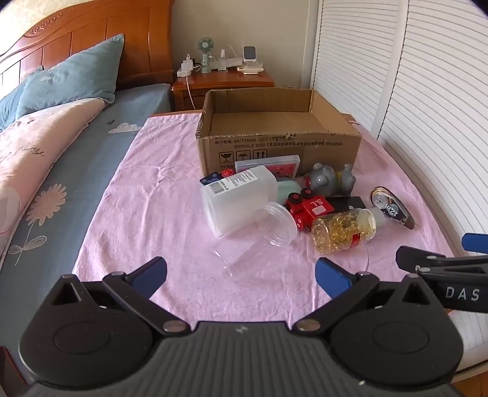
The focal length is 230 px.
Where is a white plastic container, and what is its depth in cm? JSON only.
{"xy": [232, 199], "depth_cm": 24.9}
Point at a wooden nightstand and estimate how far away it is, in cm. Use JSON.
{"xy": [200, 83], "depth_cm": 92.6}
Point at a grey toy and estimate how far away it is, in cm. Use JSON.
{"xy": [328, 182], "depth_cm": 30.5}
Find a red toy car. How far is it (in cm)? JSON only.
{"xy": [305, 207], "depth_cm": 27.7}
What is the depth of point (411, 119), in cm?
50.2
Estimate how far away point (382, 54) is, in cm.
56.9
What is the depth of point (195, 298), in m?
0.223
